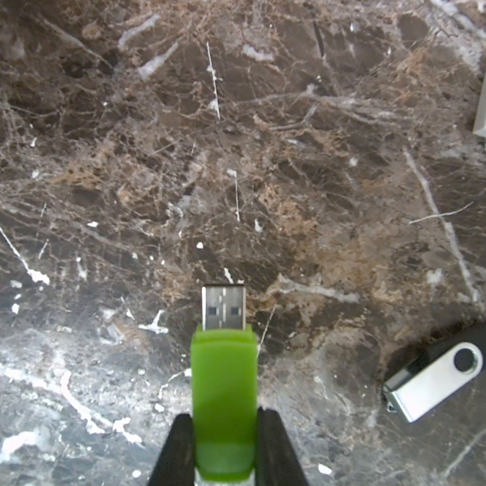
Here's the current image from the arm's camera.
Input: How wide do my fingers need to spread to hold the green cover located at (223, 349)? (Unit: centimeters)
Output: 1.8 cm
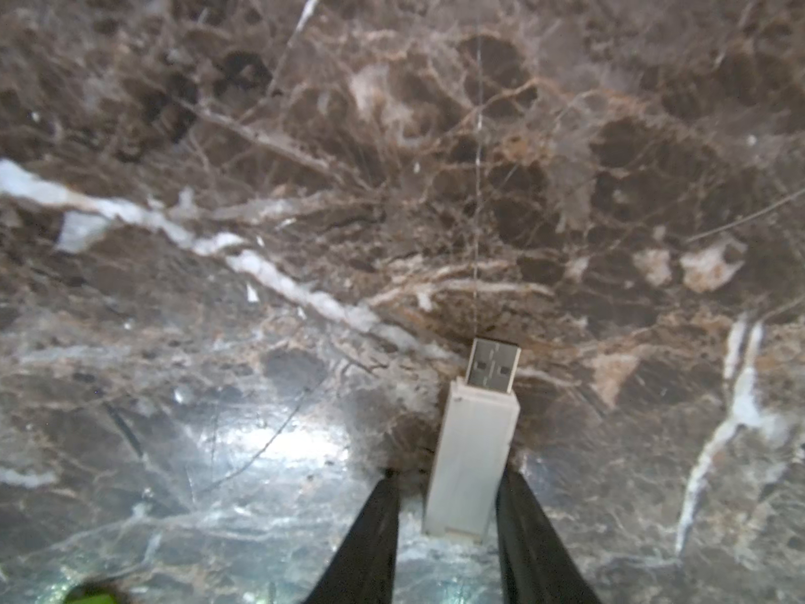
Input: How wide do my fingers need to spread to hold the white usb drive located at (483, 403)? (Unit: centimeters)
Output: 1.8 cm
